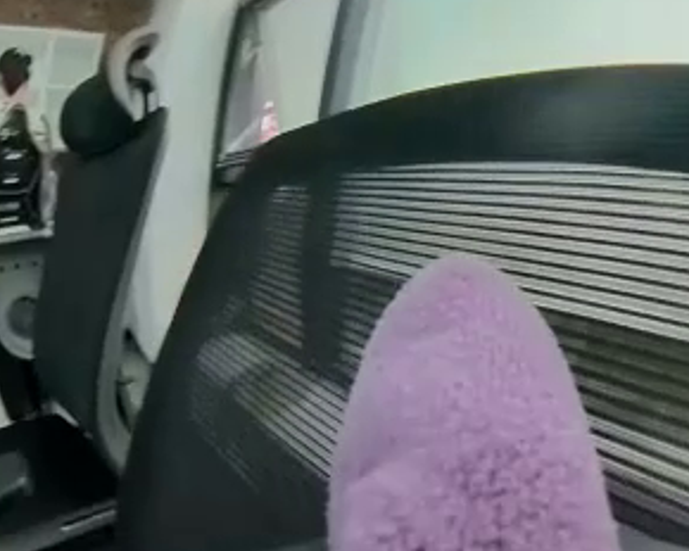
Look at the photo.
Q1. From the camera, how far is point column 500, row 10, in millimetres?
A1. 723 mm.

Q2. How far is point column 621, row 119 from me, looking through this camera, in millimetres?
A2. 95 mm.

Q3. How far is point column 300, row 96 from me, looking through this camera, in millimetres?
A3. 1490 mm.

Q4. Which one is farther, camera-wise: point column 540, row 86 or point column 364, row 160?
A4. Point column 364, row 160.

Q5. Please tell me the depth of point column 150, row 347 as seen from the camera. Answer in millimetres.
A5. 1817 mm.

Q6. Report the depth value at point column 283, row 67. Answer in millimetres.
A6. 1604 mm.

